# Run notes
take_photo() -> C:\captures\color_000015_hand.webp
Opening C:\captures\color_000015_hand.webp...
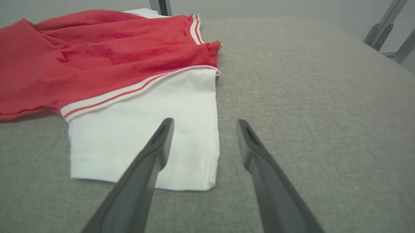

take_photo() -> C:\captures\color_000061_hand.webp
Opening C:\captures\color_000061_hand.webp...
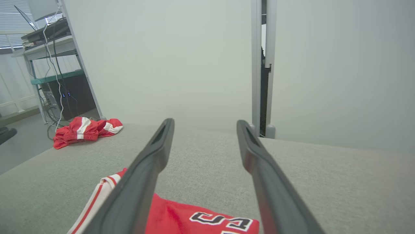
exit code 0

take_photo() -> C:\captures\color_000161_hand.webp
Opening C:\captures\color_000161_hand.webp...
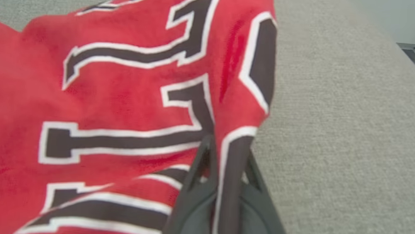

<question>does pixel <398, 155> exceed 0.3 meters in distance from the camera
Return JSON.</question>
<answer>{"value": false}</answer>
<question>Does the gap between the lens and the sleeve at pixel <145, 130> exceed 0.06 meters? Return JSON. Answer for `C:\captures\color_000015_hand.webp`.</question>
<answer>{"value": true}</answer>
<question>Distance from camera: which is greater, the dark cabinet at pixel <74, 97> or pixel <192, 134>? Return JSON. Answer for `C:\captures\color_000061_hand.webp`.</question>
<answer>{"value": "dark cabinet at pixel <74, 97>"}</answer>
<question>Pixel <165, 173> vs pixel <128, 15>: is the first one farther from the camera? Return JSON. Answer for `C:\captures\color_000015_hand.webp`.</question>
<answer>{"value": false}</answer>
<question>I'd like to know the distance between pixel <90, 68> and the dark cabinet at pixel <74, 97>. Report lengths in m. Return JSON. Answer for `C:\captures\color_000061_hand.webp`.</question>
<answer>{"value_m": 1.311}</answer>
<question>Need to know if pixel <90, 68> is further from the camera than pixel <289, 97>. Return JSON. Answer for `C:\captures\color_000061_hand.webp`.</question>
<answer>{"value": true}</answer>
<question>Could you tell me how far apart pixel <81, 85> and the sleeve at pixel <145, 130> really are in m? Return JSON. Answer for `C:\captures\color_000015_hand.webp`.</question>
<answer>{"value_m": 0.095}</answer>
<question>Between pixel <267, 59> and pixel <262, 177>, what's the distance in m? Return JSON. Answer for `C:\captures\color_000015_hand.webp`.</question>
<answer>{"value_m": 0.185}</answer>
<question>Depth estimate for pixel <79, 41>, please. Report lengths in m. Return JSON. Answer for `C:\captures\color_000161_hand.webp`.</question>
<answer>{"value_m": 0.166}</answer>
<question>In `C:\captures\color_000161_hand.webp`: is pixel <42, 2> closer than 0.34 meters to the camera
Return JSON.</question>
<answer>{"value": true}</answer>
